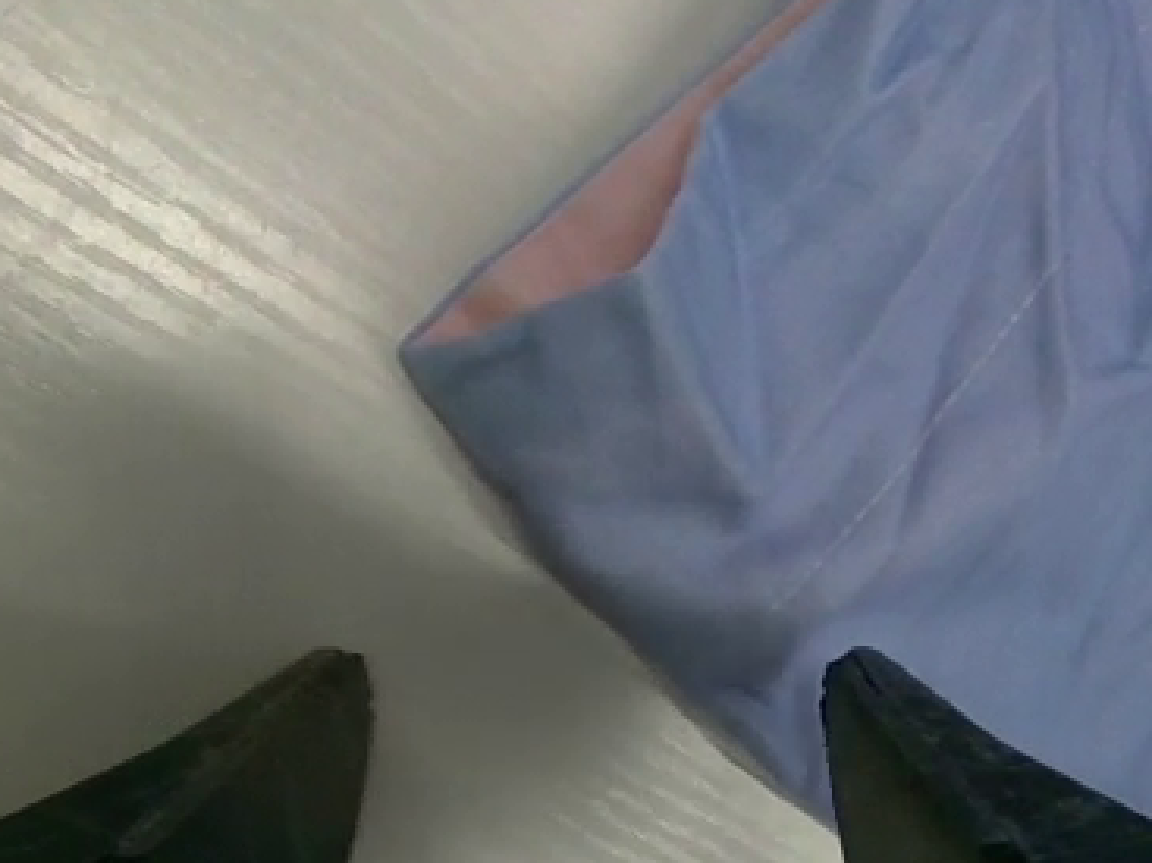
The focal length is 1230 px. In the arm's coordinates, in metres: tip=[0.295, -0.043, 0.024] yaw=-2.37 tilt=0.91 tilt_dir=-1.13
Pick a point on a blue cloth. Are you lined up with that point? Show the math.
Blue cloth: pixel (1122, 334)
Spot straight below the gripper: (565, 665)
Offset right in the image ≈ 0.085 m
Offset up in the image ≈ 0.044 m
Image right, in the arm's axes = (cos(yaw), sin(yaw)) = (cos(-2.37), sin(-2.37)) = (-0.717, -0.697)
Image up, in the arm's axes = (-sin(yaw), cos(yaw)) = (0.697, -0.717)
Move = offset right × image right + offset up × image up = 0.085 × (-0.717, -0.697) + 0.044 × (0.697, -0.717) = (-0.030, -0.091) m
Target = tip + move = (0.295, -0.043) + (-0.030, -0.091) = (0.265, -0.134) m
Distance to move = √((-0.030)² + (-0.091)²) = 0.096 m
Lined up (within 0.02 m)? 0.096 ≥ 0.02, so no
